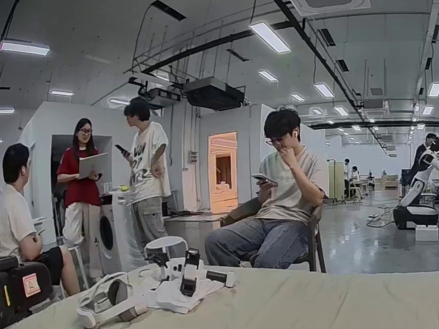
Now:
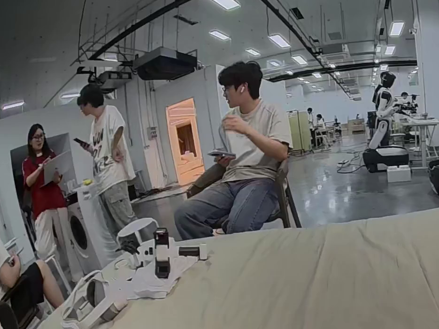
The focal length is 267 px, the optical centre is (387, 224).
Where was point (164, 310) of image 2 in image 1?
[183, 325]
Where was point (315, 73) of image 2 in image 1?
[355, 126]
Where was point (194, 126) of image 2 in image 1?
[233, 159]
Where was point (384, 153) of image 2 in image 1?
[414, 212]
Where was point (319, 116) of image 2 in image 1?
[355, 168]
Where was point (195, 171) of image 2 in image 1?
[228, 202]
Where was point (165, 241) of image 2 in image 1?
[195, 261]
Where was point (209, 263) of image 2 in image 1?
[234, 291]
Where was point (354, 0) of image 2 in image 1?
[397, 58]
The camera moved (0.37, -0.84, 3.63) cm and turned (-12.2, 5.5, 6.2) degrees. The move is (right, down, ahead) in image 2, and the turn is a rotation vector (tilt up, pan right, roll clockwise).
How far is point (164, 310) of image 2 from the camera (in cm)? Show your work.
Match in image 1: (183, 325)
Lens distortion: too large to triangulate
Depth by eye ≈ 50.9 cm
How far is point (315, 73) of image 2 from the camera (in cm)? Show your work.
Match in image 1: (355, 126)
Lens distortion: too large to triangulate
Depth by eye ≈ 657.8 cm
